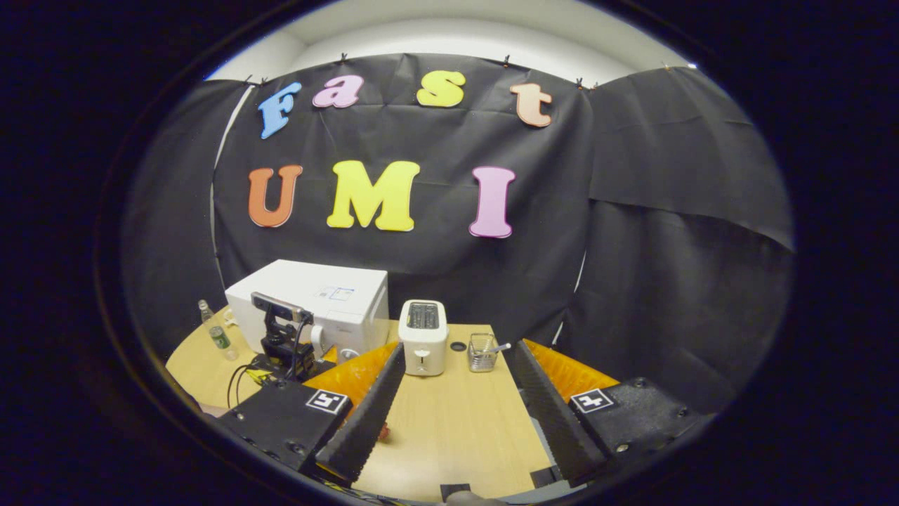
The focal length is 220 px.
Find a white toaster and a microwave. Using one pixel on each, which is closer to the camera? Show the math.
White toaster: at (423, 336), depth ≈ 50.9 cm
Microwave: at (316, 295), depth ≈ 46.0 cm
Depths: 46.0 < 50.9
Answer: microwave
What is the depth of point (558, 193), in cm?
84.1
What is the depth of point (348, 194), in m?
0.797
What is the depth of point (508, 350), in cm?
103.2
